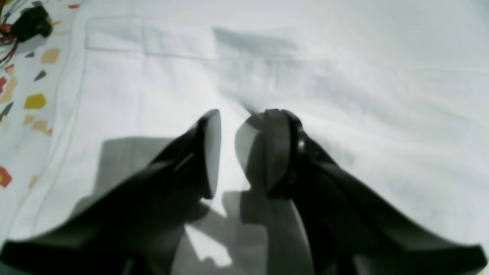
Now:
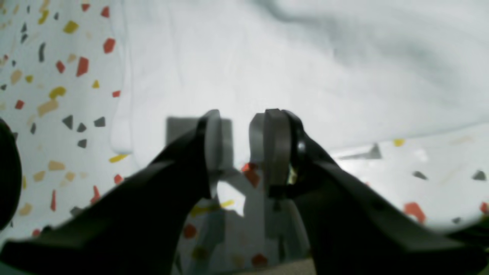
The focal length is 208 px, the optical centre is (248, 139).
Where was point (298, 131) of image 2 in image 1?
on the gripper
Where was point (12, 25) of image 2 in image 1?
out of view
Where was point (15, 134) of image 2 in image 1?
out of view
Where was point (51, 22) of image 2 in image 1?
out of view
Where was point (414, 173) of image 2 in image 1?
out of view
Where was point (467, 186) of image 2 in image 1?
out of view
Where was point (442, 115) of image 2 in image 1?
out of view
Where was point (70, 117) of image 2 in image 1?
out of view
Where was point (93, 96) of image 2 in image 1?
out of view
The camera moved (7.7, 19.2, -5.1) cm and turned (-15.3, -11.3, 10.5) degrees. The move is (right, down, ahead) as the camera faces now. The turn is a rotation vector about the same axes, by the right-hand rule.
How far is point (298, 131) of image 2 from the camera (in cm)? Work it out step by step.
Same point in image 1: it moves with the camera, so can't triangulate
Depth by eye ≈ 8.7 cm
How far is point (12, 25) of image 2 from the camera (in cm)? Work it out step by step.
Same point in image 1: out of view, so can't triangulate
Depth by eye ≈ 16.9 cm
